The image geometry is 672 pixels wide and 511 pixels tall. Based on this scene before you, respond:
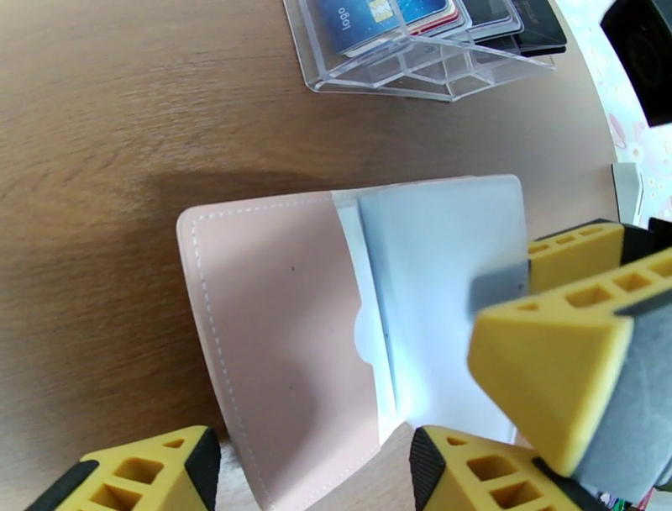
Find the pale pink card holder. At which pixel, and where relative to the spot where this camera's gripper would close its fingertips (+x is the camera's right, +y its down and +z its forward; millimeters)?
(277, 320), offset (-14, -33, 5)

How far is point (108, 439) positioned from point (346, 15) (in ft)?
0.598

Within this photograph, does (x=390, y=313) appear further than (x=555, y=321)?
Yes

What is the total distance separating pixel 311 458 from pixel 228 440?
33mm

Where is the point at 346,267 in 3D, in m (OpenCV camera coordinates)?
(0.008, 0.001, 0.116)

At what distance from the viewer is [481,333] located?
0.074 metres

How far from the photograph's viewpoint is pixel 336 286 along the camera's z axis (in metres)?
0.112

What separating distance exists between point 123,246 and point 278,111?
74 millimetres

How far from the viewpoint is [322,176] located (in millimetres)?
132

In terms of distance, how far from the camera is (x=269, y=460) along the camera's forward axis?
3.54 inches

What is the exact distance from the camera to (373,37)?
113mm

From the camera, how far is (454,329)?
0.351 feet

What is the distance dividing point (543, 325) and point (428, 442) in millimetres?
41

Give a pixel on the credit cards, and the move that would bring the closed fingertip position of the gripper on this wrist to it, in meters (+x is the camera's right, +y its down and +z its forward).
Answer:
(391, 18), offset (0.024, -0.140, 0.016)

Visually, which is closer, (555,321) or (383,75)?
(555,321)

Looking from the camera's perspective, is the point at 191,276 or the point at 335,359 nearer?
the point at 191,276

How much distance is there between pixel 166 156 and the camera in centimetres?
10.5

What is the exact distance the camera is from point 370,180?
5.62 inches

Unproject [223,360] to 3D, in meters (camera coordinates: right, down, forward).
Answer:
(-0.024, 0.024, 0.084)
